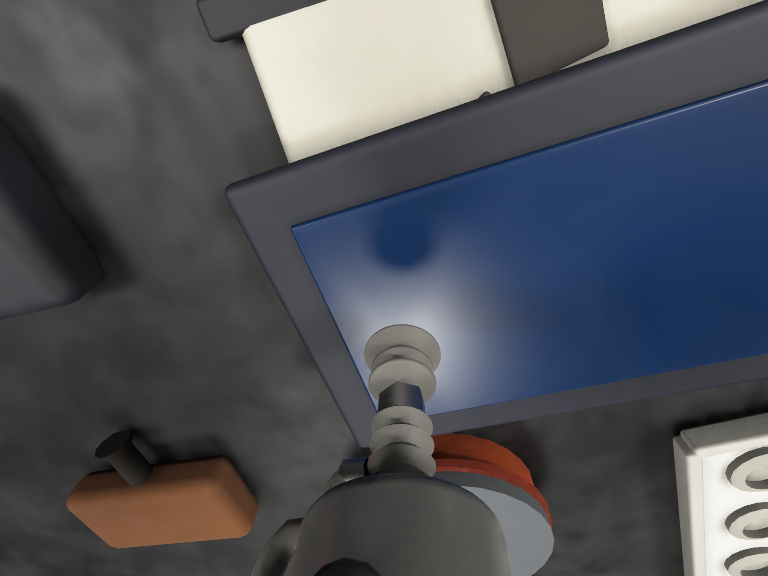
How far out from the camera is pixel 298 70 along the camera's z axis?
4.91 inches

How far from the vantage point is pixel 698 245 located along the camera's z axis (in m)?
0.134

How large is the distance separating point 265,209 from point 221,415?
14.7cm

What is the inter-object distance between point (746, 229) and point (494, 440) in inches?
6.23

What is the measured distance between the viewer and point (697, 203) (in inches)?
4.98

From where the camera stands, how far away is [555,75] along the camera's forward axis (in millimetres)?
114

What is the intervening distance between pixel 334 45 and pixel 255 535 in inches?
13.06

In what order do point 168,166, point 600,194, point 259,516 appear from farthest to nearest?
point 259,516 → point 168,166 → point 600,194

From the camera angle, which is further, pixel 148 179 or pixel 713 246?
pixel 148 179

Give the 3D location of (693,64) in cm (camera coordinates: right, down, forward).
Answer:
(9.0, -6.5, 11.0)

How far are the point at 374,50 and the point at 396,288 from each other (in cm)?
8.2

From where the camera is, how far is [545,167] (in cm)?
12.3

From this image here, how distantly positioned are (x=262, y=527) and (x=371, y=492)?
283 mm

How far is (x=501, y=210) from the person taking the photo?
131 mm

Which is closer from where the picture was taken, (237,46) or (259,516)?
(237,46)

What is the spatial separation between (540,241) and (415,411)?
0.080 metres

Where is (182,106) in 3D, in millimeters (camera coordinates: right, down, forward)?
(-76, -68, 141)

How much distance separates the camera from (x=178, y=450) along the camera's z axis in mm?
244

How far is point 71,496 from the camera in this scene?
240 mm

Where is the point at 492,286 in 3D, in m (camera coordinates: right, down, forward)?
(0.042, -0.001, 0.146)

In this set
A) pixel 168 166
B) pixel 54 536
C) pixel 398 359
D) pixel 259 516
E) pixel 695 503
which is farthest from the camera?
pixel 54 536

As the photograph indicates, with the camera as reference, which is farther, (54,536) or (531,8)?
(54,536)

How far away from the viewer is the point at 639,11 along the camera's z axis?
11.3cm
